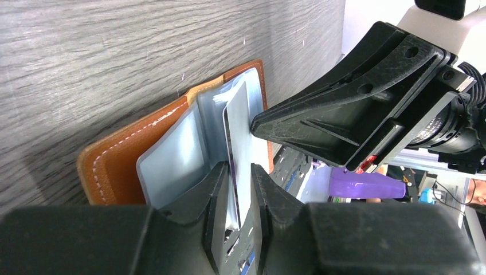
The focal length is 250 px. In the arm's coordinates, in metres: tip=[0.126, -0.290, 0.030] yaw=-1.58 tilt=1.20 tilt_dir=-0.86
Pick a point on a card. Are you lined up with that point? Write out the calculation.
Card: pixel (235, 126)
Where the gripper would land, going straight down: (234, 168)
Error right in the picture ≈ 0.005 m
Error up in the picture ≈ 0.025 m
Picture right, in the arm's axes = (cos(yaw), sin(yaw)) = (cos(-1.58), sin(-1.58)) = (-0.009, -1.000)
Picture up, in the arm's axes = (-sin(yaw), cos(yaw)) = (1.000, -0.009)
Move = error right * picture right + error up * picture up = 0.005 * (-0.009, -1.000) + 0.025 * (1.000, -0.009) = (0.025, -0.005) m
Target = tip + move = (0.126, -0.290) + (0.025, -0.005) = (0.151, -0.295) m
Distance to move = sqrt(0.025^2 + (-0.005)^2) = 0.025 m
Lined up (within 0.02 m)? 0.025 >= 0.02, so no
